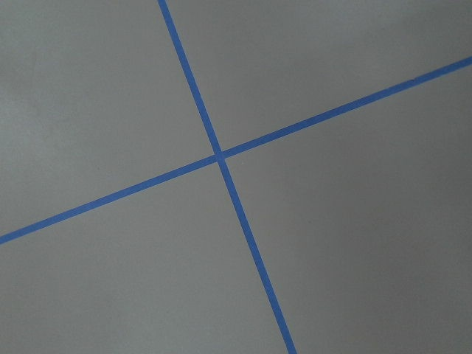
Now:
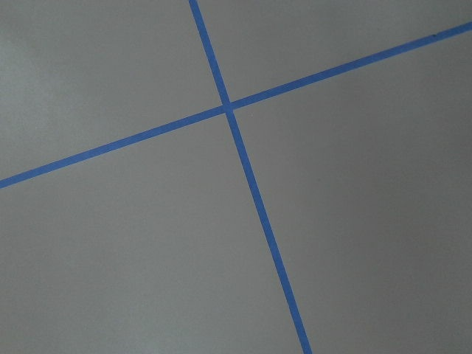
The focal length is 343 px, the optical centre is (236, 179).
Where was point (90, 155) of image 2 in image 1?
[92, 206]
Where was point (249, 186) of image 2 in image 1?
[243, 230]
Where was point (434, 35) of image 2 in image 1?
[412, 80]
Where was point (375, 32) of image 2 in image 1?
[355, 80]
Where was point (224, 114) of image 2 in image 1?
[216, 163]
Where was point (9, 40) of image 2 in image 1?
[12, 101]
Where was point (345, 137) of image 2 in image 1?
[332, 180]
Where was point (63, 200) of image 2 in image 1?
[68, 250]
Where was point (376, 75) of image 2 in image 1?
[358, 120]
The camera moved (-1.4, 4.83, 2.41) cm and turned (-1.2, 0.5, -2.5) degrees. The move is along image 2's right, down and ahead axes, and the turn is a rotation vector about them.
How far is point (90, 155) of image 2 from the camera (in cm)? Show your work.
Same point in image 1: (92, 206)
Lens distortion: small
Corrected for the turn = (92, 206) rotated by (1.2, -0.5, 2.5) degrees = (88, 192)
Parallax in y = 192 - 155 = 37 px
Pixels from centre = 192 - 179 = 13 px
Depth = (focal length × move down - pixels from centre × move ahead) / parallax = (343 × 4.83 - 13 × 2.41) / 37 = (1656.69 - 31.33) / 37 = 1625.36 / 37 = 43.9 cm
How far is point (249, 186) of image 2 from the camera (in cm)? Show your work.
Same point in image 1: (243, 230)
Lens distortion: small
Corrected for the turn = (243, 230) rotated by (1.2, -0.5, 2.5) degrees = (238, 223)
Parallax in y = 223 - 186 = 37 px
Pixels from centre = 223 - 179 = 44 px
Depth = (focal length × move down - pixels from centre × move ahead) / parallax = (343 × 4.83 - 44 × 2.41) / 37 = (1656.69 - 106.04) / 37 = 1550.65 / 37 = 41.9 cm
